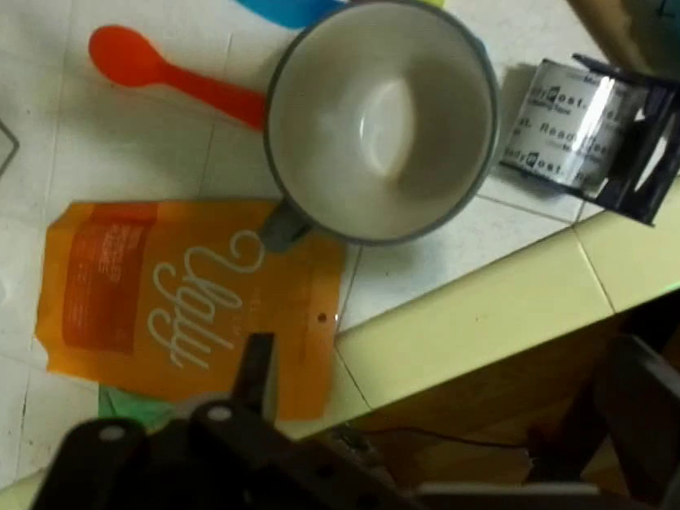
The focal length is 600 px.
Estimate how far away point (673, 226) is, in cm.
30.6
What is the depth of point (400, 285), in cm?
35.2
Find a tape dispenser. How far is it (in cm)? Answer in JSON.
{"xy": [600, 134], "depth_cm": 28.1}
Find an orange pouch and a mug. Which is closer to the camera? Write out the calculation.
Orange pouch: pixel (190, 302), depth ≈ 35.5 cm
Mug: pixel (379, 121), depth ≈ 30.4 cm
Depths: 30.4 < 35.5
Answer: mug
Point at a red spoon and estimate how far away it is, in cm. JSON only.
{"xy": [148, 65], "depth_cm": 36.2}
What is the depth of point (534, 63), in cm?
30.8
